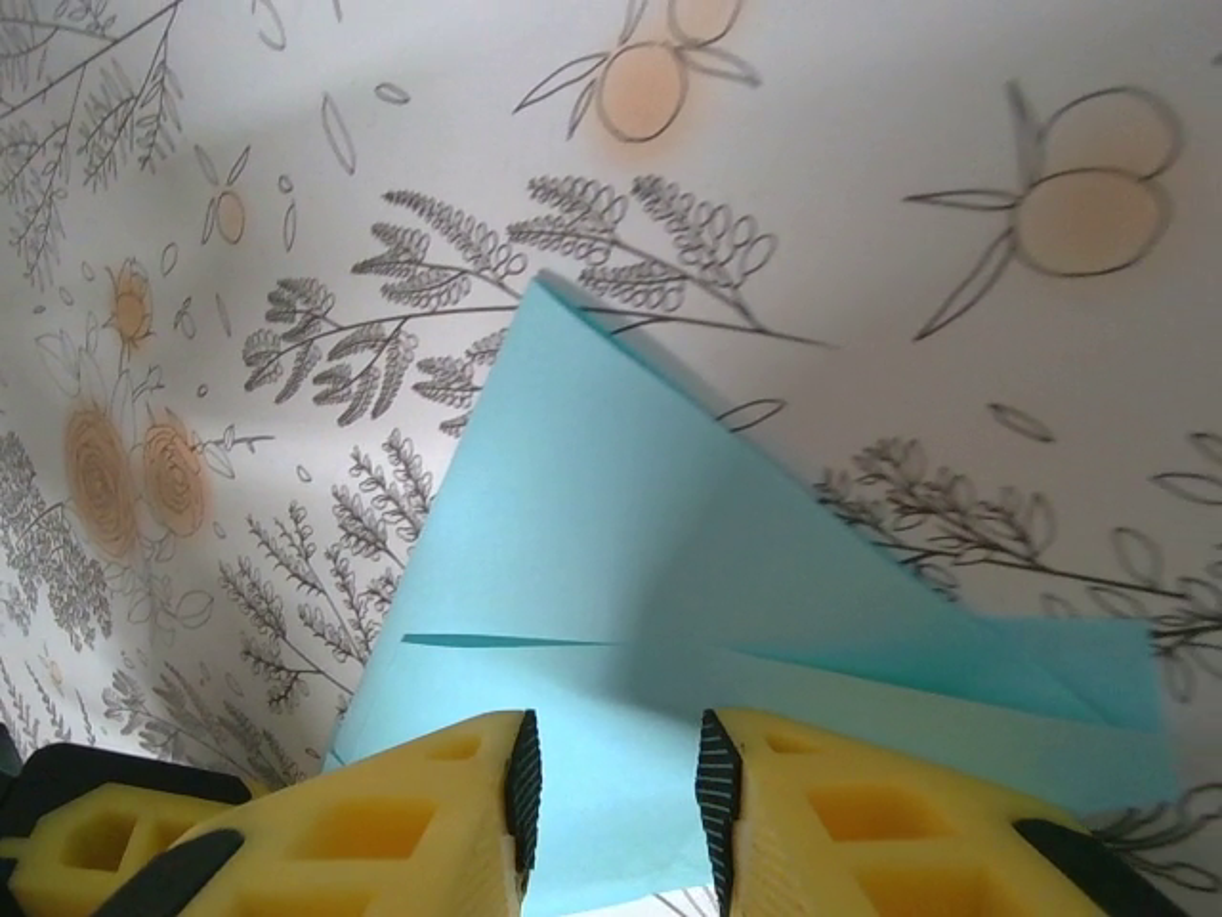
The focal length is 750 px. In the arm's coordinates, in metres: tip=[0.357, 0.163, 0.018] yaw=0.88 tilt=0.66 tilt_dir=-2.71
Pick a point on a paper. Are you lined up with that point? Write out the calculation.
Paper: pixel (631, 535)
Where the gripper would land if lowered straight down: (658, 716)
Error right in the picture: about -0.004 m
Error up in the picture: about 0.025 m
Picture right, in the arm's axes = (cos(yaw), sin(yaw)) = (cos(0.88), sin(0.88)) = (0.637, 0.771)
Picture up, in the arm's axes = (-sin(yaw), cos(yaw)) = (-0.771, 0.637)
Move = error right * picture right + error up * picture up = -0.004 * (0.637, 0.771) + 0.025 * (-0.771, 0.637) = (-0.022, 0.013) m
Goal = tip + move = (0.357, 0.163) + (-0.022, 0.013) = (0.335, 0.176) m
Length of the move = sqrt((-0.022)^2 + 0.013^2) = 0.026 m
Lined up (within 0.02 m)? 0.026 >= 0.02, so no
